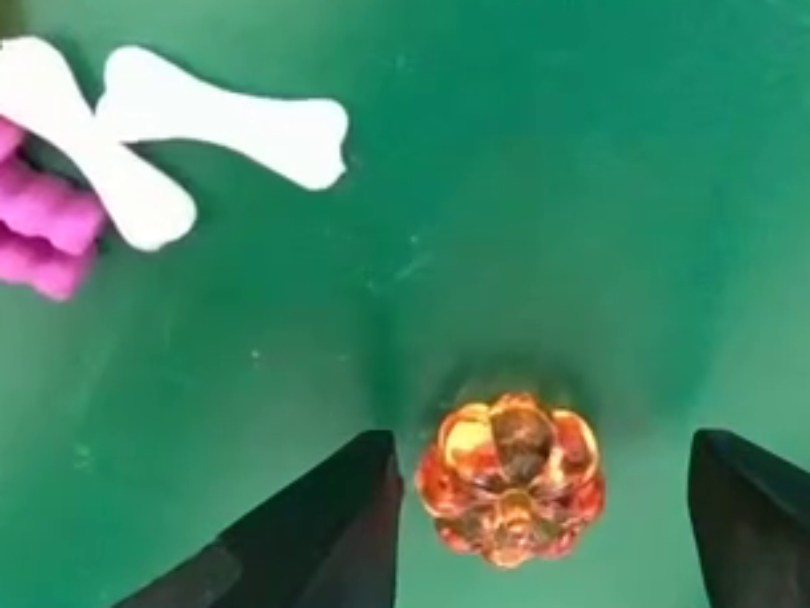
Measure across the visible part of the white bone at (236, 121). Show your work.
Real size ≈ 2.5 cm
Endpoints: (103, 87), (340, 148)
Size in the image = √((340 − 103)² + (148 − 87)²) = 245 px
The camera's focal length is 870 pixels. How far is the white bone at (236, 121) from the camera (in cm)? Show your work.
Depth = focal length × real size / size in the image = 870 × 2.5 / 245 = 8.9 cm
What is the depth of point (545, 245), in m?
0.100
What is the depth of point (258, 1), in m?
0.085
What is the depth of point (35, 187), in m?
0.089
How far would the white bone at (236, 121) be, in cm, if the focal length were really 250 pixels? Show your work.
Depth = focal length × real size / size in the image = 250 × 2.5 / 245 = 2.6 cm
